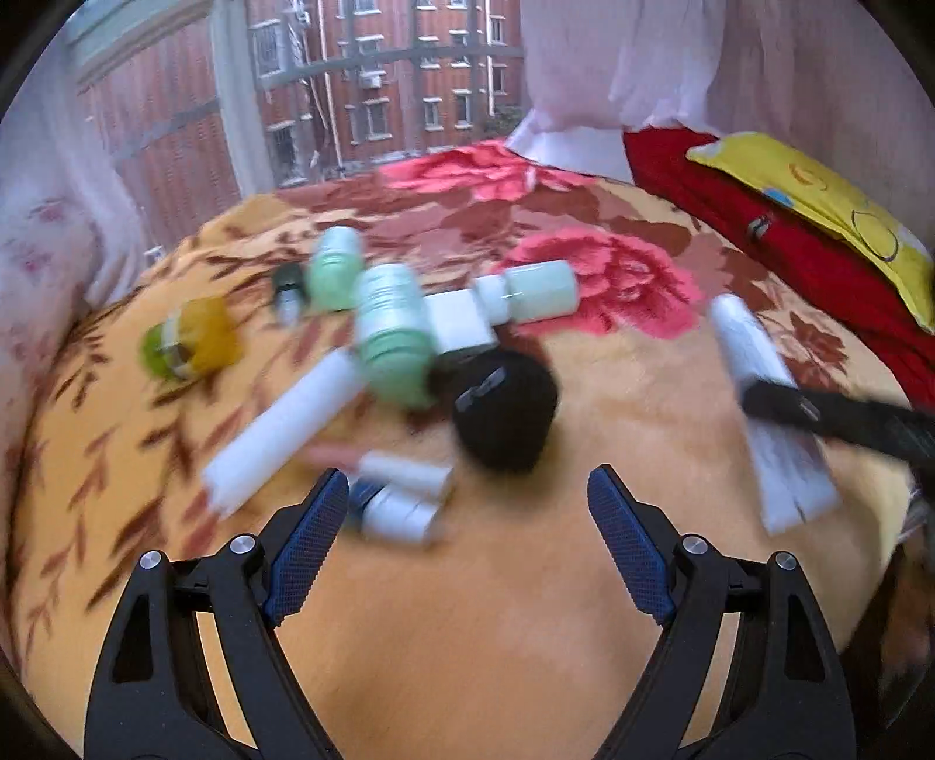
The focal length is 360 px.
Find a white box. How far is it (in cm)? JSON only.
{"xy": [463, 322], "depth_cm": 23.4}
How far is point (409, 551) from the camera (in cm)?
14.8
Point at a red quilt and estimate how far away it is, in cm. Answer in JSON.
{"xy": [759, 233], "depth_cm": 31.2}
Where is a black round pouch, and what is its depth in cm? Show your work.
Pixel: (506, 409)
Opposite edges: (481, 463), (518, 352)
Span in the image = sqrt((518 - 481)^2 + (463 - 352)^2) = 117 px
Real span: about 5.6 cm
Distance from the camera = focal length * real span / span in the image = 360 * 5.6 / 117 = 17.2 cm
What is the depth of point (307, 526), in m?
0.080
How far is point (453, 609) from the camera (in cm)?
12.3
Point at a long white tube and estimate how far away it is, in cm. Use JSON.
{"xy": [286, 432], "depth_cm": 17.3}
